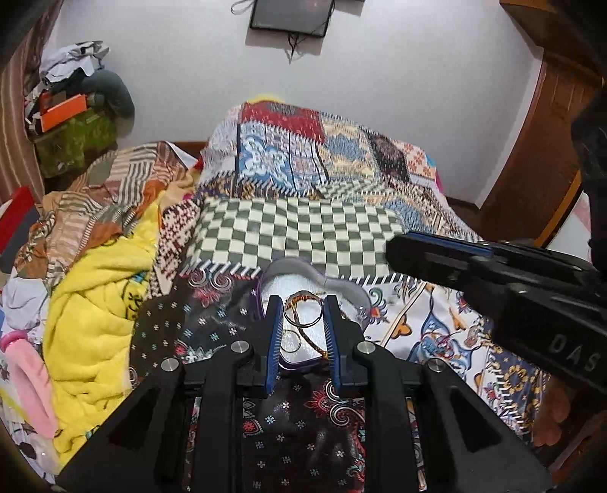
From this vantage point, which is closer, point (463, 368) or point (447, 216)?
point (463, 368)

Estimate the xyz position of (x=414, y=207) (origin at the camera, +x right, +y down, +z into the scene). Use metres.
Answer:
(0.188, -0.063, 0.367)

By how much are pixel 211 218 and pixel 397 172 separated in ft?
1.907

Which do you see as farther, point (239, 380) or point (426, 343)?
point (426, 343)

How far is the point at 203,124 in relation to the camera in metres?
1.178

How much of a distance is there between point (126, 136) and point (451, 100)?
224.9 centimetres

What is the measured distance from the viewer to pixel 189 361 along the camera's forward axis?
0.518 feet

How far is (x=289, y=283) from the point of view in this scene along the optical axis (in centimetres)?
20.7

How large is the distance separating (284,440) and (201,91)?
58.05 inches

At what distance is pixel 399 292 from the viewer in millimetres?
241

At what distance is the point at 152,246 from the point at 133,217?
34.4 centimetres

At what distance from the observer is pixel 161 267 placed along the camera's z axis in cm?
24.4

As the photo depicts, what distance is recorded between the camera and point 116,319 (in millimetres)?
206

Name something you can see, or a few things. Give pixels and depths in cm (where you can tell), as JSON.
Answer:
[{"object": "yellow blanket", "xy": [99, 303]}, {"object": "wooden door", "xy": [539, 152]}, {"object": "gold hoop", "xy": [304, 313]}, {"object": "clear heart-shaped box", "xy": [290, 266]}, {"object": "patchwork quilt", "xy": [304, 235], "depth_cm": 26.9}, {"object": "brown cord", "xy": [312, 344]}]

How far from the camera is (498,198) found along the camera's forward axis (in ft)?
5.176

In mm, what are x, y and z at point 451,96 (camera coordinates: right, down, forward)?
(1044, -1052, 1161)

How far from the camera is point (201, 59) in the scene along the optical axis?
34.76 inches

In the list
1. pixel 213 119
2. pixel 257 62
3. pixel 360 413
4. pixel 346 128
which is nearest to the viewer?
pixel 360 413
